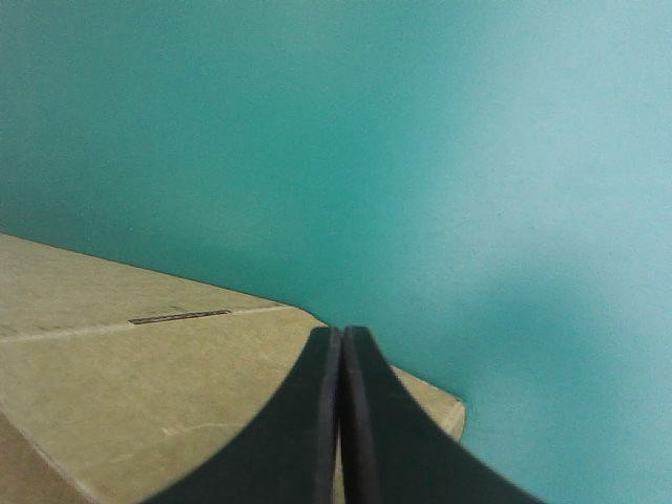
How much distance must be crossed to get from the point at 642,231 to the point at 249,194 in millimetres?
204

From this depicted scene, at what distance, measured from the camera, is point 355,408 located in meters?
0.086

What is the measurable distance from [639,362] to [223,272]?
221 mm

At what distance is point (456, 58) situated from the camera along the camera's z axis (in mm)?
268

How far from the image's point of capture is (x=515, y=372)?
0.248 meters

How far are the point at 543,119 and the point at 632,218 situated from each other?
6.1 centimetres

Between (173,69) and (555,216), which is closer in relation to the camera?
(555,216)

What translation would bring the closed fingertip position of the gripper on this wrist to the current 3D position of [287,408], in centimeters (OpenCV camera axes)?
(-0.9, -0.3, -3.9)

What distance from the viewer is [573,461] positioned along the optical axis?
0.776 ft

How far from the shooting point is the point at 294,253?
0.974 ft

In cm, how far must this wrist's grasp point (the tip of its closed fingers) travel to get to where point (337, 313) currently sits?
16.3

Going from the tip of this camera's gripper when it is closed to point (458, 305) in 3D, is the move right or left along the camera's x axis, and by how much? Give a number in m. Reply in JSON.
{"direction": "right", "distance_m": 0.060}

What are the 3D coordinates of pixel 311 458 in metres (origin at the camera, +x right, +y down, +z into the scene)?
(-0.003, 0.031, 0.069)

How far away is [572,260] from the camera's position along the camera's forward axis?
0.242 meters

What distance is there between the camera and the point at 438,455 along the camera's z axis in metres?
0.071

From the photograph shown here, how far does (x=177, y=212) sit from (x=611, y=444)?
0.866 feet

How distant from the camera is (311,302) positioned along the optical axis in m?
0.291

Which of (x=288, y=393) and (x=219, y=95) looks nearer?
(x=288, y=393)

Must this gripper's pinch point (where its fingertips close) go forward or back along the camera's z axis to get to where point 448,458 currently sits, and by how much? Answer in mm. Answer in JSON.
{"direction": "back", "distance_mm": 52}

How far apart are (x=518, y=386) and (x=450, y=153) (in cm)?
11.8

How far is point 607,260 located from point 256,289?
184mm

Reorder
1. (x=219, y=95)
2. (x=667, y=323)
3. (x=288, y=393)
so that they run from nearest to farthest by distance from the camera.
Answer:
(x=288, y=393), (x=667, y=323), (x=219, y=95)

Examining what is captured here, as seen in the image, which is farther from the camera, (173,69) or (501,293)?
(173,69)

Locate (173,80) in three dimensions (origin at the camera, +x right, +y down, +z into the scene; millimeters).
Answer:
(-104, -95, 337)

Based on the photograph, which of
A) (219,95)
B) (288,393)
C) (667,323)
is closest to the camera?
(288,393)

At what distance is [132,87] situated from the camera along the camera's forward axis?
1.144 feet

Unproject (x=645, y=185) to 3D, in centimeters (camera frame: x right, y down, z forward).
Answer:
(13.8, -1.9, 23.3)
